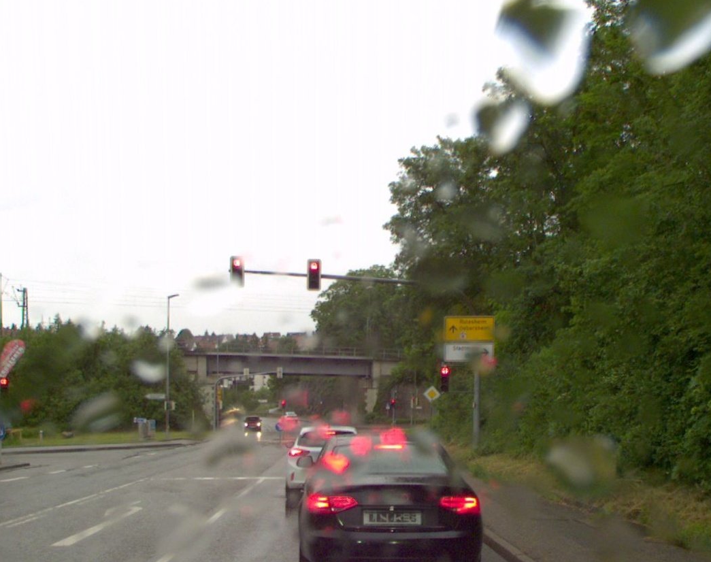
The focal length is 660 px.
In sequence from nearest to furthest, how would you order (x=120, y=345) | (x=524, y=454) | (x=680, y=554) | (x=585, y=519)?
(x=680, y=554), (x=585, y=519), (x=524, y=454), (x=120, y=345)

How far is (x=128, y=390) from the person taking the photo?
61.1 m

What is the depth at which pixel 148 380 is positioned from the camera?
64.4 meters

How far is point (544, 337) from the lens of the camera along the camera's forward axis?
24.2m

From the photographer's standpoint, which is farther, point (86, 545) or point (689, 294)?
point (689, 294)

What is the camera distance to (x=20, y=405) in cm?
5666

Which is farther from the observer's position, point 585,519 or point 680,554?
point 585,519

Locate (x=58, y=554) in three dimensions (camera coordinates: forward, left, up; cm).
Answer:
(697, 341, -306)

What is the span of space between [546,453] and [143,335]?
58312 mm

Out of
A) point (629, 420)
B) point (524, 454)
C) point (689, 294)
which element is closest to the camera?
point (689, 294)

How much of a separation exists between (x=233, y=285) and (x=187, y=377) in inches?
1900

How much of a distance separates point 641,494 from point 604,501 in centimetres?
61

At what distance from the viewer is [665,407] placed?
33.9ft

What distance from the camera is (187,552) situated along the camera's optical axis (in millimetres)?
7038

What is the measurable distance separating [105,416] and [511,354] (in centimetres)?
4558

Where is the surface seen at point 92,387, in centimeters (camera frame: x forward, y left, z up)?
(5929, 2445, -974)

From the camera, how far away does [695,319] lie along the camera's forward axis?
9794mm

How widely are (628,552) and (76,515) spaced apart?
8.37 meters

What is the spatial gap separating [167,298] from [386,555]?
42730mm

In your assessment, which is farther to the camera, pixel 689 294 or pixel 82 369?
pixel 82 369

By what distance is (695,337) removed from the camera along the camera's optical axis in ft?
32.1

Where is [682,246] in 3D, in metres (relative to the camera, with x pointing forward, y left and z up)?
(11.07, -5.17, 0.45)

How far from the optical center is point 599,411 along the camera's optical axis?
12373mm
